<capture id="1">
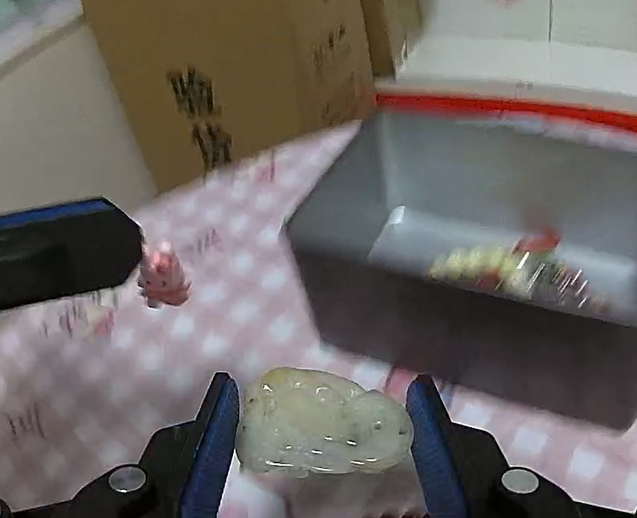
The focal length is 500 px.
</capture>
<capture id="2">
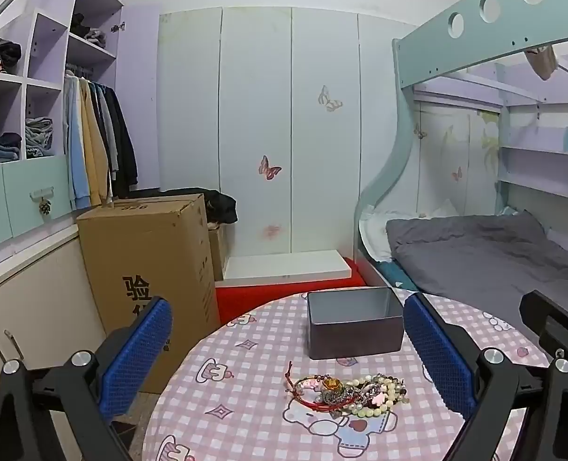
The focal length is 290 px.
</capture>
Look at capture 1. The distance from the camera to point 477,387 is eighteen centimetres.
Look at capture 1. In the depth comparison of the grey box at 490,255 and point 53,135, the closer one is the grey box at 490,255.
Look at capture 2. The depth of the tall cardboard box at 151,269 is ninety centimetres.
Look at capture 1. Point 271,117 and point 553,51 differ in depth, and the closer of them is point 271,117.
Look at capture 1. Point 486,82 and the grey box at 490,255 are ninety-four centimetres apart.
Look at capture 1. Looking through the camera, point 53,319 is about twenty-six centimetres away.
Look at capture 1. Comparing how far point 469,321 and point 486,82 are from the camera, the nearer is point 469,321.
